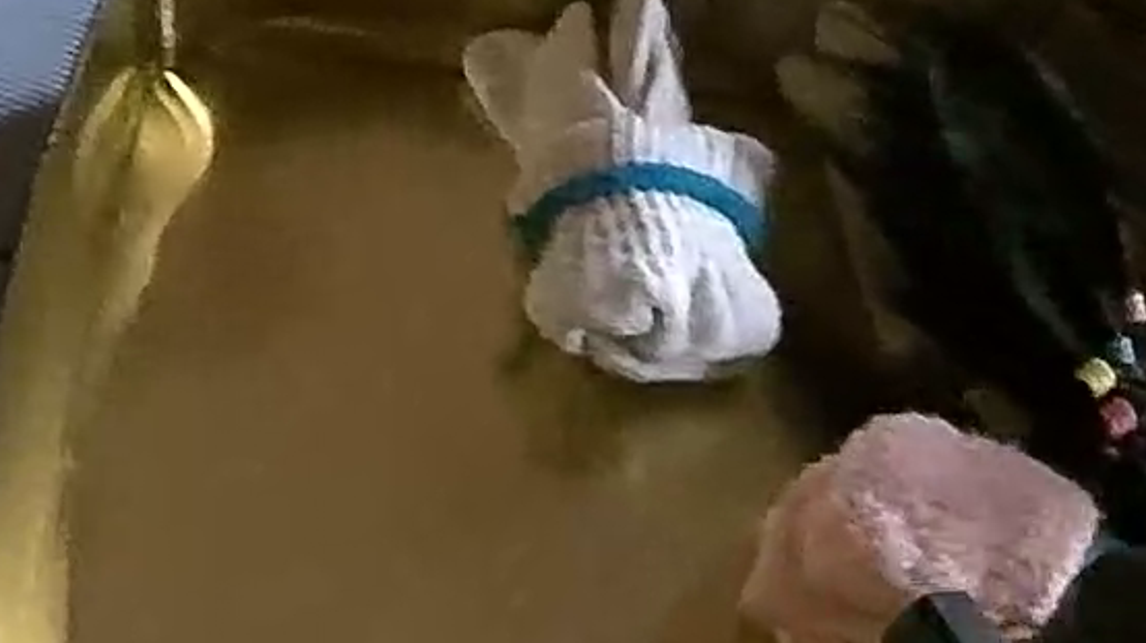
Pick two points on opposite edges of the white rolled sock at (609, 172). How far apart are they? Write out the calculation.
Physical span ≈ 5.6 cm
Endpoints: (507, 200), (749, 136)
Span in pixels = √((749 − 507)² + (200 − 136)²) = 250 px
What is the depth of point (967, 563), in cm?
20.5
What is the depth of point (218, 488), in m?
0.255
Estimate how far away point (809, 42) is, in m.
0.348
